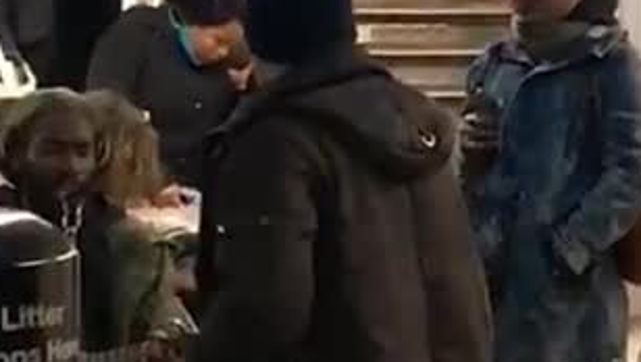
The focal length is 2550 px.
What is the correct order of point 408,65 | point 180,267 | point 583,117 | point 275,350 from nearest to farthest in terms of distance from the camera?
point 275,350 < point 180,267 < point 583,117 < point 408,65

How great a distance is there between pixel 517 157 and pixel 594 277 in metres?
0.32

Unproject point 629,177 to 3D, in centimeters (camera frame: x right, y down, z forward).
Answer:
(68, -1, 556)

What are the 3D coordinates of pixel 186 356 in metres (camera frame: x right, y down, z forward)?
(-0.20, 0.26, 3.81)

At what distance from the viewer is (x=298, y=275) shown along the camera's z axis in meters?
3.69

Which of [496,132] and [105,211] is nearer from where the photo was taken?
[105,211]

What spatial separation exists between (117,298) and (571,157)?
1.93 m

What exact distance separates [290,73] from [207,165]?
187mm

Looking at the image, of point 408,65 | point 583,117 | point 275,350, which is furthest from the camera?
point 408,65

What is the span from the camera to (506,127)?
571 cm

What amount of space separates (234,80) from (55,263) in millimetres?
5478

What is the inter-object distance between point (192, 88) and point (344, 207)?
3843 mm

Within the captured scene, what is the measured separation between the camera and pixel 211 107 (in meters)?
7.56

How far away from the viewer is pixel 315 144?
3769mm

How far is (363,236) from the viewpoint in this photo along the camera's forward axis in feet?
12.3

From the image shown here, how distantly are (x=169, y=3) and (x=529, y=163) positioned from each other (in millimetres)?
2276

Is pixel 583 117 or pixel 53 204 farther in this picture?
pixel 583 117

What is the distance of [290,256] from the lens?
3.68m

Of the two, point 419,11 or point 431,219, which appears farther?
point 419,11

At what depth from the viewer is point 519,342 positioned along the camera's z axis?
558 centimetres

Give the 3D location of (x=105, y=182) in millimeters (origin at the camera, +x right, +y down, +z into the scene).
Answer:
(-342, 2, 4058)

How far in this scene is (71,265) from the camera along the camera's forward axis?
216 centimetres

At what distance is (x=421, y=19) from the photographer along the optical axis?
1258cm
